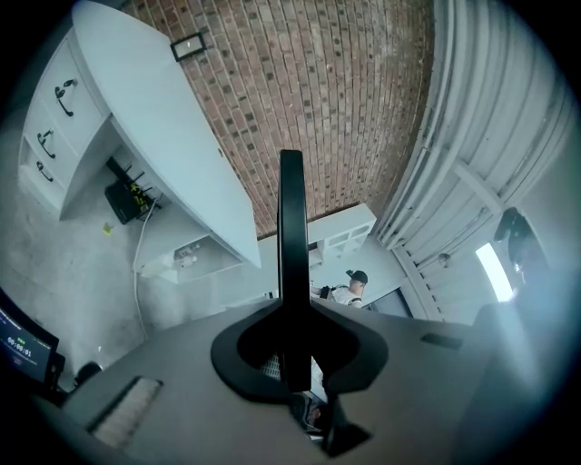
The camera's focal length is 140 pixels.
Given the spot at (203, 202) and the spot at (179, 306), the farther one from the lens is the spot at (179, 306).
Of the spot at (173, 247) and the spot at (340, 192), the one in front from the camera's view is the spot at (173, 247).
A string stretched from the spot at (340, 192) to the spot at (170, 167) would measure 143 cm.
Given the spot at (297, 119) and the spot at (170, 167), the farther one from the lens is the spot at (297, 119).
